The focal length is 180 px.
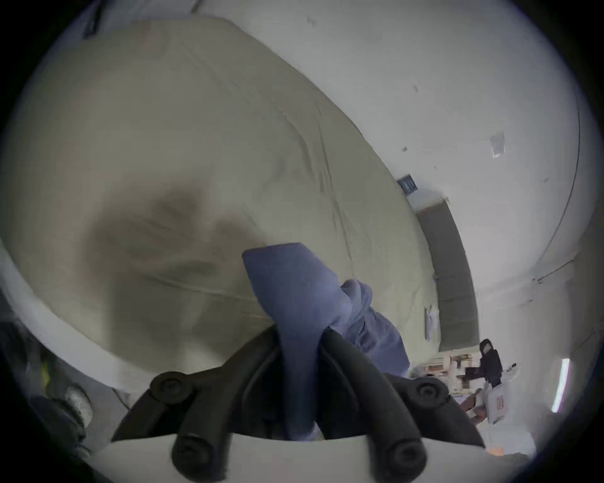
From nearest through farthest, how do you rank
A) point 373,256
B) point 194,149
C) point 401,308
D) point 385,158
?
1. point 194,149
2. point 373,256
3. point 401,308
4. point 385,158

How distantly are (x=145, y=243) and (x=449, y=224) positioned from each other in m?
1.588

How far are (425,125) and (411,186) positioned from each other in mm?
534

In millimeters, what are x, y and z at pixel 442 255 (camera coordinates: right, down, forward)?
(991, 95, 1013)

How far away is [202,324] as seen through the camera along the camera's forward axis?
0.459 feet

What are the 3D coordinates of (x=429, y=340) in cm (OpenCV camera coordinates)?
(67.2, 52.0, 69.2)

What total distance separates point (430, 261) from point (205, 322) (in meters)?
1.308

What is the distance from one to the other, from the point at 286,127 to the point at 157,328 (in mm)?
398

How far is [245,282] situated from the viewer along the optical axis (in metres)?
0.185

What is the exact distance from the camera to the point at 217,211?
0.602ft

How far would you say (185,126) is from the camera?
0.170 metres

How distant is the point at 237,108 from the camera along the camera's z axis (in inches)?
9.58

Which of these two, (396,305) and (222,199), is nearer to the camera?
(222,199)

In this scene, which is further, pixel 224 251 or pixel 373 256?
pixel 373 256

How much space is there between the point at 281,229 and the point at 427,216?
4.835 ft

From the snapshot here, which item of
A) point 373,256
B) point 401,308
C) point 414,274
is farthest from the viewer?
point 414,274

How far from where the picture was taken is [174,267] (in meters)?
0.138

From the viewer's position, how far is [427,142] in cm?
88.1

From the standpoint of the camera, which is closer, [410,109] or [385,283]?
[385,283]

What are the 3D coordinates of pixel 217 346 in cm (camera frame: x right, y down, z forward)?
(-8.2, 10.1, 14.2)

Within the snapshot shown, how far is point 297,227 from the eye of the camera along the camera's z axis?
0.264 metres

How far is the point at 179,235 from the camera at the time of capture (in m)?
0.148

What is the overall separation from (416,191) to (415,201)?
118 mm
